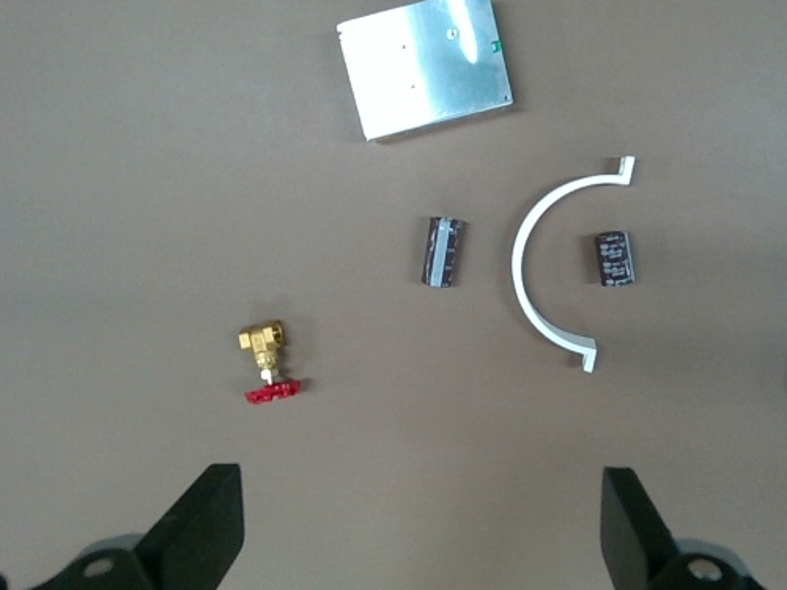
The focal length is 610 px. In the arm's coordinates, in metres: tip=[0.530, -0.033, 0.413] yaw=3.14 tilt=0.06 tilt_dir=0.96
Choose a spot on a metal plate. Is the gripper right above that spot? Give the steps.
Metal plate: pixel (427, 60)
Going straight down, the gripper lands at: (464, 274)
Error right in the picture ≈ -0.026 m
Error up in the picture ≈ 0.189 m
Picture right, in the arm's axes = (cos(yaw), sin(yaw)) = (cos(3.14), sin(3.14)) = (-1.000, 0.002)
Picture up, in the arm's axes = (-sin(yaw), cos(yaw)) = (-0.002, -1.000)
Move = error right · picture right + error up · picture up = -0.026 · (-1.000, 0.002) + 0.189 · (-0.002, -1.000) = (0.026, -0.189) m
New position = tip + move = (0.530, -0.033) + (0.026, -0.189) = (0.556, -0.222) m
Length of the move = √(0.026² + (-0.189)²) = 0.191 m
Lined up (within 0.02 m)? 0.191 ≥ 0.02, so no
